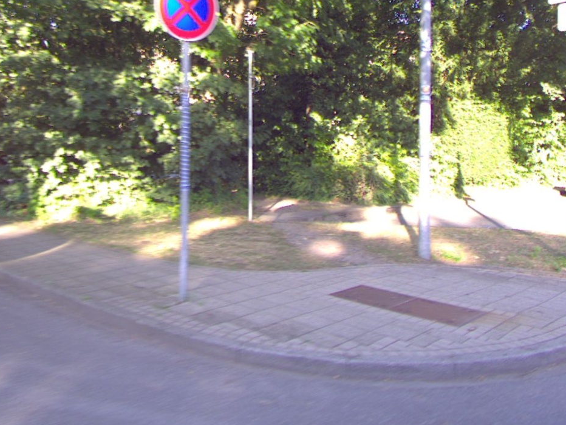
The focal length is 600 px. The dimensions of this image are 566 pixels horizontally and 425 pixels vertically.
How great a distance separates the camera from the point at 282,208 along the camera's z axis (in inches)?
506

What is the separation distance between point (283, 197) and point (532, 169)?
11026mm

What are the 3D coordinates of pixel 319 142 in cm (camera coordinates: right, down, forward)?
(89, -172, 1555)

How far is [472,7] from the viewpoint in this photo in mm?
18312

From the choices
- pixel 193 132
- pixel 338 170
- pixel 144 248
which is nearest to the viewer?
pixel 144 248

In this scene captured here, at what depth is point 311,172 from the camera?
50.6 feet

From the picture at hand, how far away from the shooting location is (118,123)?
1344 cm

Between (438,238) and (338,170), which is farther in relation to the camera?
(338,170)

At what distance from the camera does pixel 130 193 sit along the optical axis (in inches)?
431

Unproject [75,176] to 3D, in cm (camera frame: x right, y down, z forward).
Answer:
(-386, -61, 1082)

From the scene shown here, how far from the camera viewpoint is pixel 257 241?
870cm

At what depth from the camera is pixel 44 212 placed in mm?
10205

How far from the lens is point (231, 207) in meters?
11.8

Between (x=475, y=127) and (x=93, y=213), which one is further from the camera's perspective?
(x=475, y=127)

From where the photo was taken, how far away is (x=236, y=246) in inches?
323

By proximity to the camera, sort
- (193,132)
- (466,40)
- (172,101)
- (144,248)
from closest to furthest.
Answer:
1. (144,248)
2. (193,132)
3. (172,101)
4. (466,40)

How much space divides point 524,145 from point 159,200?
14.3 m

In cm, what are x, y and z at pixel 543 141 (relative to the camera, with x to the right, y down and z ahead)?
(969, -264, 2441)

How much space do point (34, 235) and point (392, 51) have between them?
12805 millimetres

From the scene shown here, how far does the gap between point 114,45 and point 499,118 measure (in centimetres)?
1181

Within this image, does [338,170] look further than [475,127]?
No

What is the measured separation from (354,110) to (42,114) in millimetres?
8606

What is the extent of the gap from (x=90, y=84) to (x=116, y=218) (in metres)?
2.25
